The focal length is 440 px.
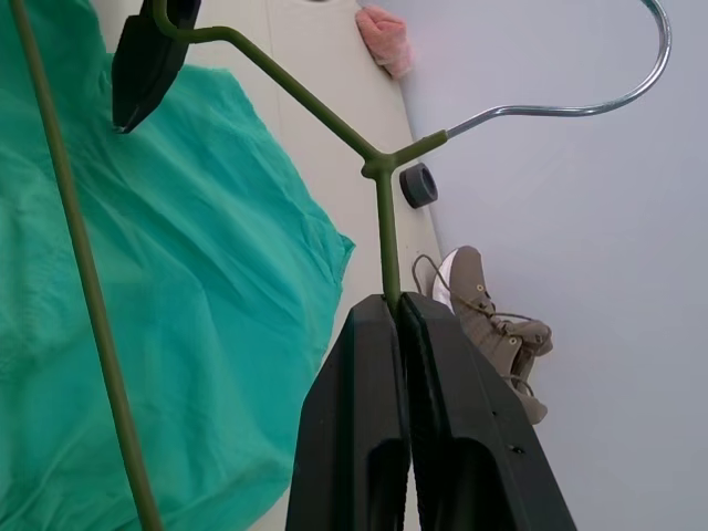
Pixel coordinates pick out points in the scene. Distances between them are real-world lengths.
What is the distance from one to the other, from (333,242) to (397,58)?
19.67 inches

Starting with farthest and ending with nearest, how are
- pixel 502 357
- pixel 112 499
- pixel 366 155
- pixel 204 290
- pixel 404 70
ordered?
pixel 404 70
pixel 502 357
pixel 204 290
pixel 112 499
pixel 366 155

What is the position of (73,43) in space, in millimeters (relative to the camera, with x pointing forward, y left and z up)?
(220, 141, 113)

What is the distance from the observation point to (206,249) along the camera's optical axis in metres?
0.26

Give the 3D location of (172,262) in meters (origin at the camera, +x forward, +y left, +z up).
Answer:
(0.240, 0.097, 0.001)

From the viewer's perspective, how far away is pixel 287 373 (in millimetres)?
275

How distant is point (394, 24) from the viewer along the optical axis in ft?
2.45

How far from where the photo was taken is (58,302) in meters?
0.18

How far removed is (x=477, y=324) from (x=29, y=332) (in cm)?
47.0

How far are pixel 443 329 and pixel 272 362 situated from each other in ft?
0.68

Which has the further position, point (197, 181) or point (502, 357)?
point (502, 357)

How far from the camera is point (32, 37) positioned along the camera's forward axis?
202mm

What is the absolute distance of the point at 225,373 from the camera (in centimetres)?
23.6

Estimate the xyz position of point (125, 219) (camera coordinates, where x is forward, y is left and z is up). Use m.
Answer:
(0.224, 0.115, 0.023)

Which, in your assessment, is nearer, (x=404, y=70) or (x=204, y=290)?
(x=204, y=290)

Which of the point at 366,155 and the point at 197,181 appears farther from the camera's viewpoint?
the point at 197,181

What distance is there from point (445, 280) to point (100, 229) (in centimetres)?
45.5

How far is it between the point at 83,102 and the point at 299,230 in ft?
0.60

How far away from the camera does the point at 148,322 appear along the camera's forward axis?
21.6cm

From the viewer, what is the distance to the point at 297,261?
0.35m

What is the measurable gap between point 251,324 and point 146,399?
3.28 inches

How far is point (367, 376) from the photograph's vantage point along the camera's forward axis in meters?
0.07

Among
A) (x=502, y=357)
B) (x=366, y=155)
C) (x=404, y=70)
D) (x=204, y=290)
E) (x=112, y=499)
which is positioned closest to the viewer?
(x=366, y=155)
